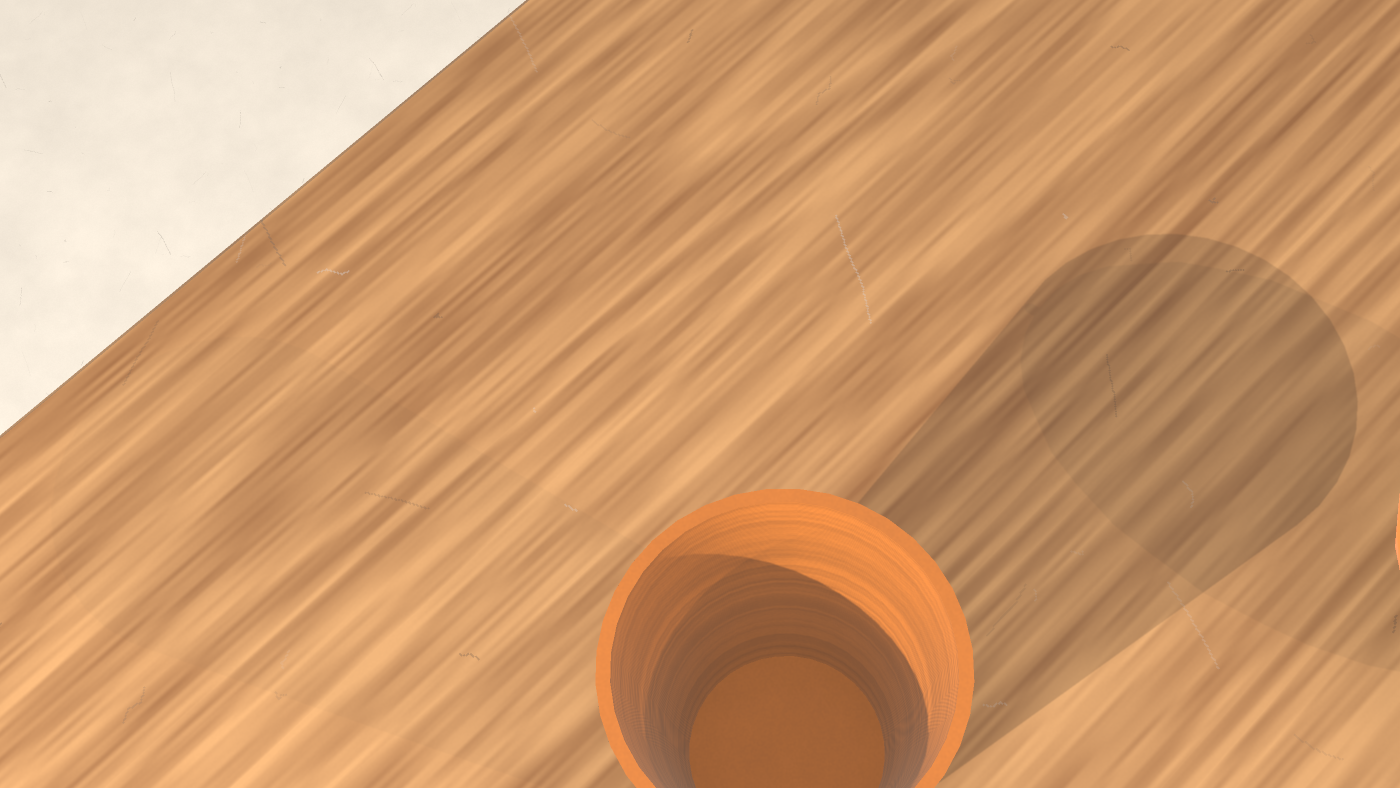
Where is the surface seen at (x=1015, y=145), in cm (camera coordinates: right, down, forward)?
(8.8, -7.0, 51.2)

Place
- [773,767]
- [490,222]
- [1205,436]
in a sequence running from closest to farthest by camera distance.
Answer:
[773,767] → [1205,436] → [490,222]

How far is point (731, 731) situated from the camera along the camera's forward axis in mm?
448

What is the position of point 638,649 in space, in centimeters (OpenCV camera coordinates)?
(-1.3, 5.5, 39.3)

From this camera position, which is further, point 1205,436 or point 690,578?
point 1205,436

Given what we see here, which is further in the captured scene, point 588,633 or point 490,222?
point 490,222

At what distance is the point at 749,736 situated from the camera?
447 millimetres

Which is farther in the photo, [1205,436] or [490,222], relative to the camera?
[490,222]

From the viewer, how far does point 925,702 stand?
1.307 feet

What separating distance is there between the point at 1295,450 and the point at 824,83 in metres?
0.17

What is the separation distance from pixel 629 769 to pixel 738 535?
58 mm

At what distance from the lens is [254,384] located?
1.624 feet

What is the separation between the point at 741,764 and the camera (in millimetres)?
444

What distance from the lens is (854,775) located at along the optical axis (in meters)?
0.44

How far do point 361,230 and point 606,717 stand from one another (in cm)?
19.7

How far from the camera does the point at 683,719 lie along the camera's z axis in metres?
0.44

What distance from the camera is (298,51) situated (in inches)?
50.91

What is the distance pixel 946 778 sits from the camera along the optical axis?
0.45 meters

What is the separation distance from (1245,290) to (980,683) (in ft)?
0.43

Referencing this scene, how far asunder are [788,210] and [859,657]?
5.30 inches

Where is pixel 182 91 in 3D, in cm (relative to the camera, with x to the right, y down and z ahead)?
(-36.4, -21.3, 128.5)

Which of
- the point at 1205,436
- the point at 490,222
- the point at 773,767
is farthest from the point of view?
the point at 490,222

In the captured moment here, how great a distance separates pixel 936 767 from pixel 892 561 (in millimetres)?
47
